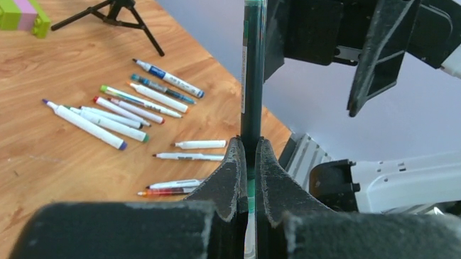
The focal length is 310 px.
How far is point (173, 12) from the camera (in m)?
0.77
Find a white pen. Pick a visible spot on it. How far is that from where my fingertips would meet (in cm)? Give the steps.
Where the fingertips would meet: pixel (252, 146), depth: about 14.9 cm
White pen: pixel (62, 112), depth: about 37.3 cm
Ahead = object depth - fingertip depth = 37.3 - 14.9 = 22.4 cm
Right of the fingertips: about -23.4 cm
Down from the fingertips: about -1.4 cm
Straight-line distance = sqrt(ahead^2 + right^2 + down^2) = sqrt(22.4^2 + (-23.4)^2 + (-1.4)^2) = 32.4 cm
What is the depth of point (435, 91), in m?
0.65
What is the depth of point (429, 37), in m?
0.28
